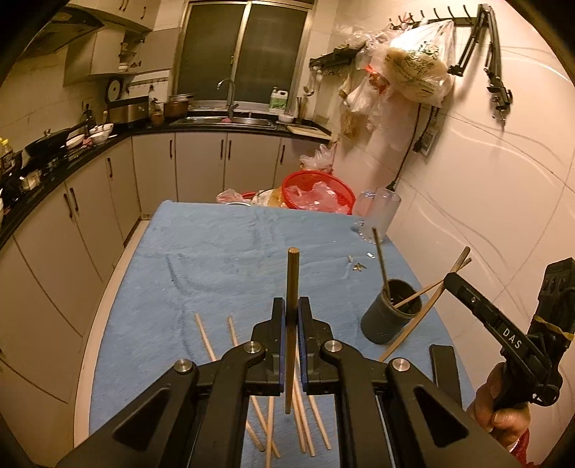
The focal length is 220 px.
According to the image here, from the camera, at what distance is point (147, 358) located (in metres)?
0.253

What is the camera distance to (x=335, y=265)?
503 millimetres

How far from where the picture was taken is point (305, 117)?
1689 mm

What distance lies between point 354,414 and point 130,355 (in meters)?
0.349

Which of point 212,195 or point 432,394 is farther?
point 212,195

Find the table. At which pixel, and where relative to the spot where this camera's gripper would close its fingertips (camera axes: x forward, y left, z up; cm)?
(201, 245), offset (33.8, 19.0, 3.9)

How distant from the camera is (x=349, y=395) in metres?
0.050

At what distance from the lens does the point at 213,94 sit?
155.6 cm

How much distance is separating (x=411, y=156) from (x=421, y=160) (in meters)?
0.060

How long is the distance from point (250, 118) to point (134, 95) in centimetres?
115.3

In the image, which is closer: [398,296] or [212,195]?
[398,296]

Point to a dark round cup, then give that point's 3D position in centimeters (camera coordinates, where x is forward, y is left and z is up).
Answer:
(392,317), at (31.1, -16.8, -11.2)

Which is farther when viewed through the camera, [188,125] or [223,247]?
[188,125]

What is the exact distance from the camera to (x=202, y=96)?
154.4cm

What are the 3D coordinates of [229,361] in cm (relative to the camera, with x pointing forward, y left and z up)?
(6.6, 1.9, -3.9)

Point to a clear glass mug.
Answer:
[381, 216]

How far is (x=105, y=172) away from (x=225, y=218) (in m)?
1.020

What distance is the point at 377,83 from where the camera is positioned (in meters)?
0.659

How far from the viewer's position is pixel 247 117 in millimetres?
1592

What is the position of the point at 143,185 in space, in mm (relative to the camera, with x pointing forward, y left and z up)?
(1392, 1108, 474)
